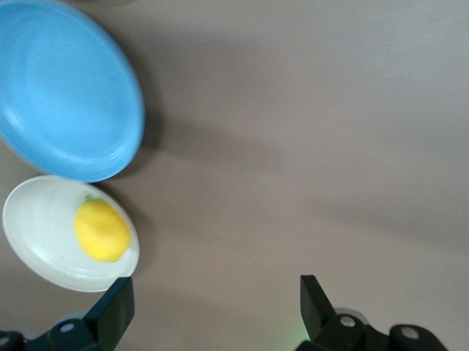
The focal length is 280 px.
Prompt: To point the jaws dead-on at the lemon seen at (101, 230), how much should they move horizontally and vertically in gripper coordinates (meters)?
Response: Left 0.160 m, down 0.033 m.

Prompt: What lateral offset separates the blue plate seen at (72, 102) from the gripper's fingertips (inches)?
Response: Left 7.0 in.

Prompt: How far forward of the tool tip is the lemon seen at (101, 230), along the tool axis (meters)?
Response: 0.197 m.

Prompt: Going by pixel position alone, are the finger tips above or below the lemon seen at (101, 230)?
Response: Below.

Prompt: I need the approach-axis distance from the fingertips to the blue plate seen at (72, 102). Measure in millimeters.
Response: 179 mm.

